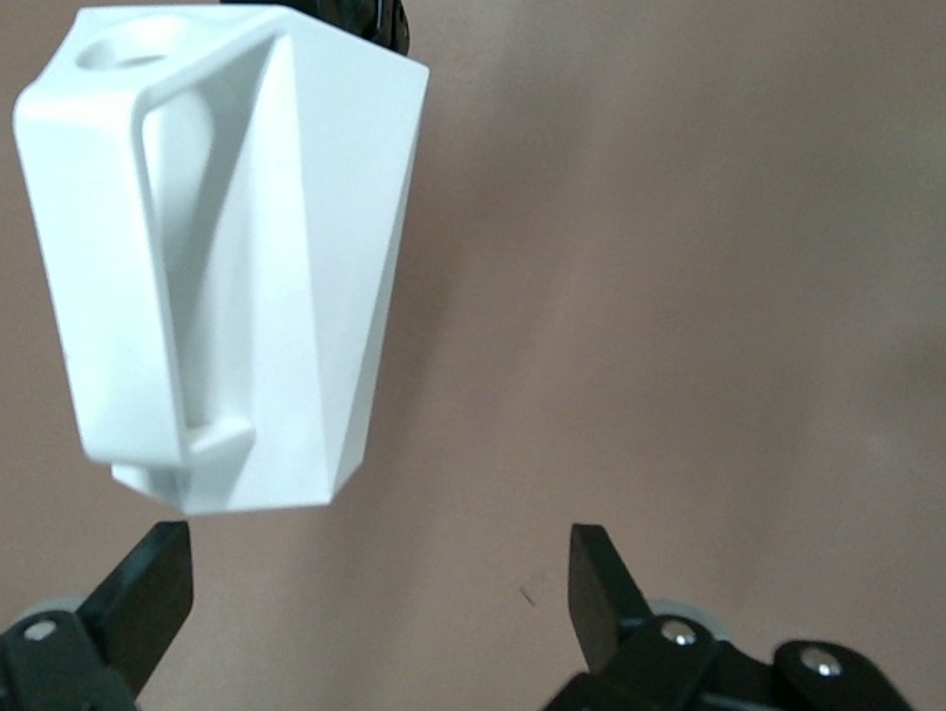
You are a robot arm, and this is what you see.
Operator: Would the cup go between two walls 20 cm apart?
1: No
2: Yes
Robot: 2: Yes
